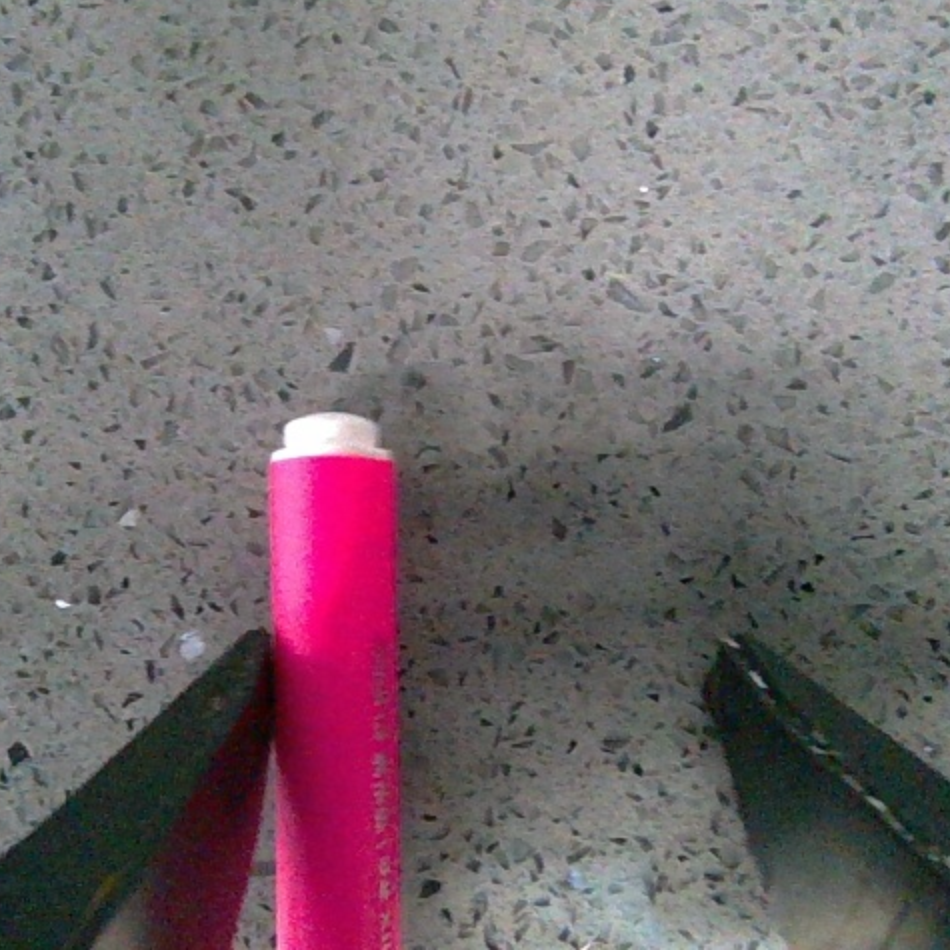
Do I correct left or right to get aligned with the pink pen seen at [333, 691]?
left
